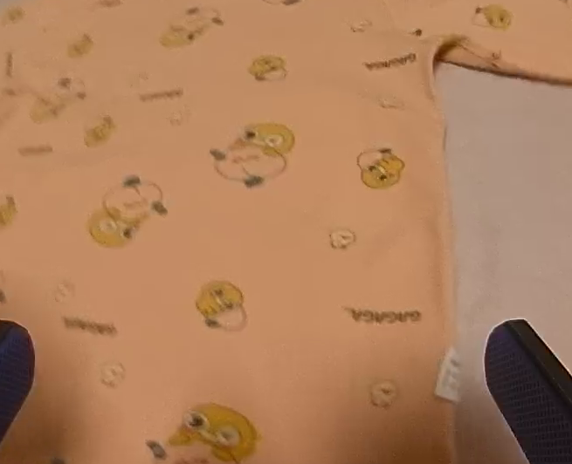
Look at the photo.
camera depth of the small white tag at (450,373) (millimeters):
175
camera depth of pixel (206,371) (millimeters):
192
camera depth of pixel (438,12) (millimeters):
251
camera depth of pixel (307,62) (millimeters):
250
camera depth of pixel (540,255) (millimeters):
187
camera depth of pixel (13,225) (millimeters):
240
